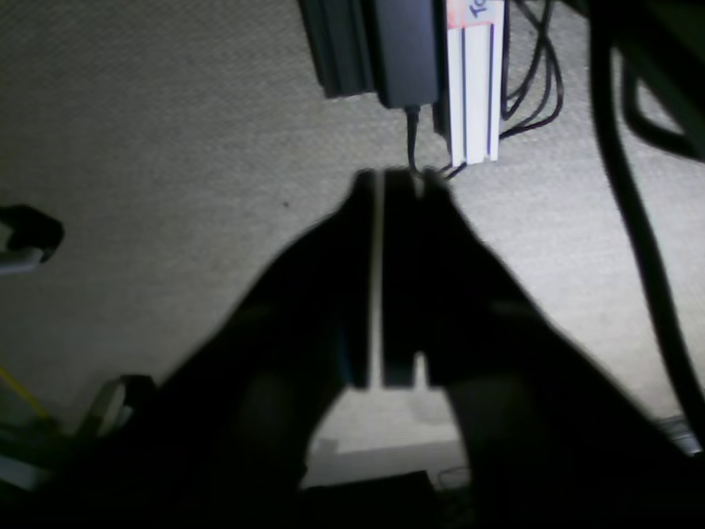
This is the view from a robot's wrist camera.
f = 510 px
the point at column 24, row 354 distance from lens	1080 mm.
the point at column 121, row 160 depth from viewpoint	717 mm.
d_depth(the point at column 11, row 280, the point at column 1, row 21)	324 mm.
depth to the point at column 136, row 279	906 mm.
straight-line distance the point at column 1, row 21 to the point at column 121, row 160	198 mm.
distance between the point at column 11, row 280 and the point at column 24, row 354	248 mm.
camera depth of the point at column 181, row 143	695 mm.
